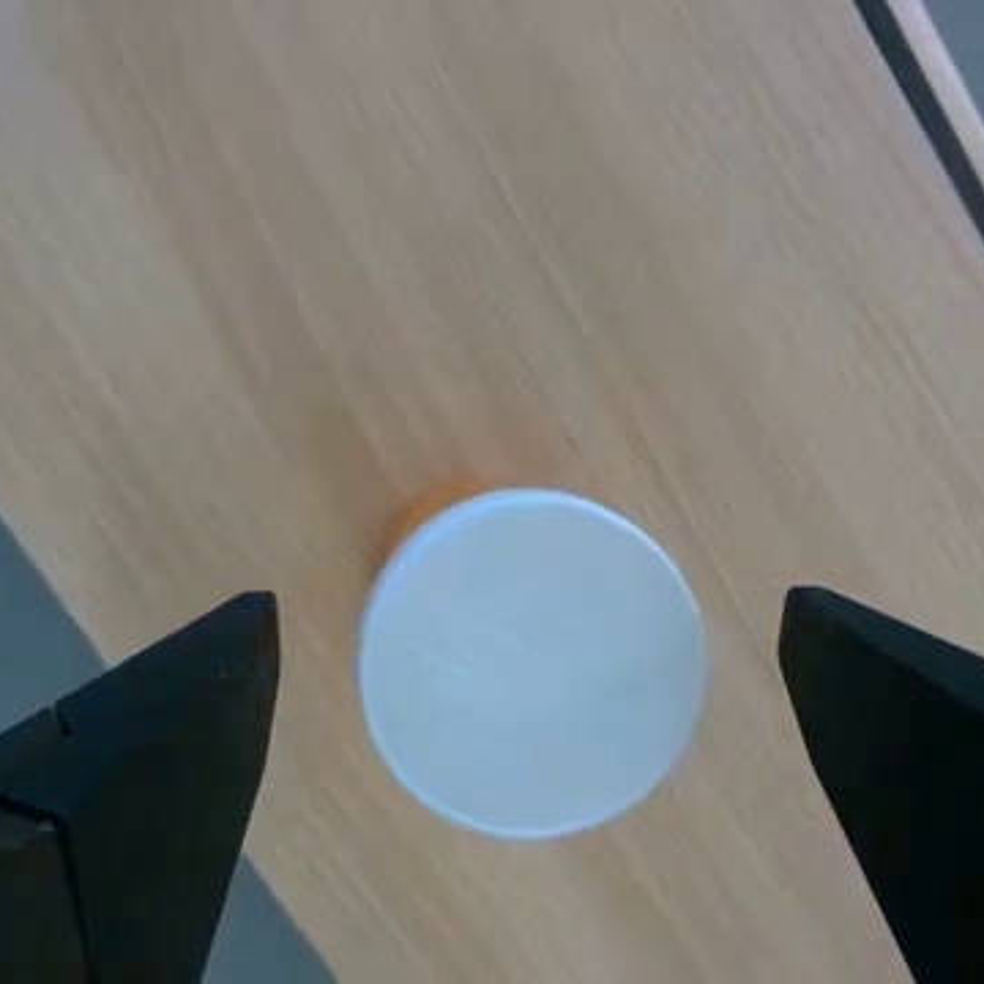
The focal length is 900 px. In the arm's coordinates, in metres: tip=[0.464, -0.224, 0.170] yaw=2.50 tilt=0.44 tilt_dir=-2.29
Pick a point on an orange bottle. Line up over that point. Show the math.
Orange bottle: pixel (531, 657)
Spot straight below the gripper: (551, 638)
Offset right in the image ≈ -0.002 m
Offset up in the image ≈ -0.002 m
Image right, in the arm's axes = (cos(yaw), sin(yaw)) = (cos(2.50), sin(2.50)) = (-0.801, 0.598)
Image up, in the arm's axes = (-sin(yaw), cos(yaw)) = (-0.598, -0.801)
Move = offset right × image right + offset up × image up = -0.002 × (-0.801, 0.598) + (-0.002) × (-0.598, -0.801) = (0.003, 0.000) m
New position = tip + move = (0.464, -0.224) + (0.003, 0.000) = (0.467, -0.224) m
Length of the move = √(0.003² + 0.000²) = 0.003 m
Lined up already (within 0.02 m)? 0.003 < 0.02, so yes
